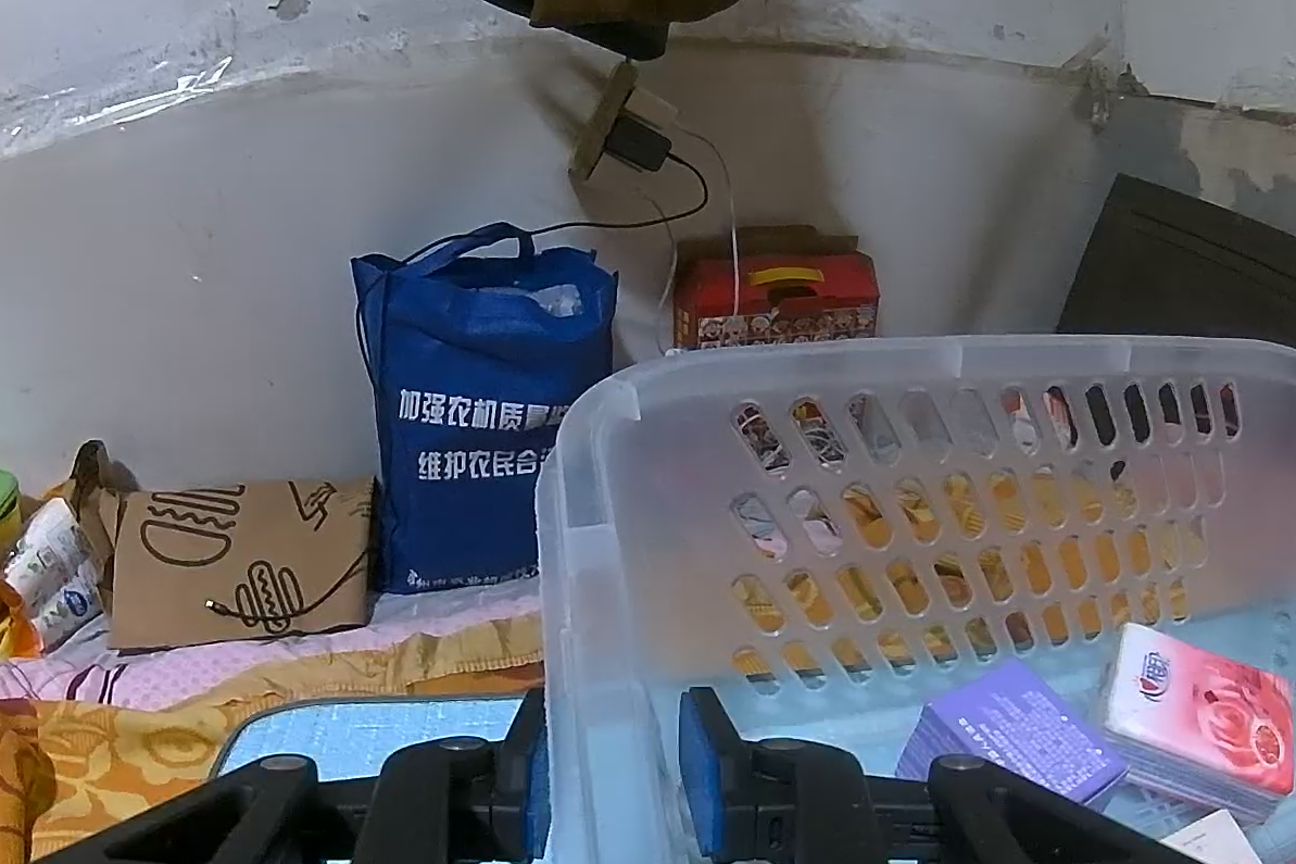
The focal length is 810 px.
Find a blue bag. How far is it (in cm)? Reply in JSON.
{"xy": [486, 414], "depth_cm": 75.0}
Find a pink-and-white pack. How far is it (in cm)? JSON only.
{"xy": [1203, 718], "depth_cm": 19.1}
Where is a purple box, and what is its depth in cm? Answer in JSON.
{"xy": [1013, 736], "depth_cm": 18.1}
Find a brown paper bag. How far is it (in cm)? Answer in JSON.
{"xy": [240, 561], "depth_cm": 78.9}
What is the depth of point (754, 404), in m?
0.20
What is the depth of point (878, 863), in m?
0.07
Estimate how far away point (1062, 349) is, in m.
0.20
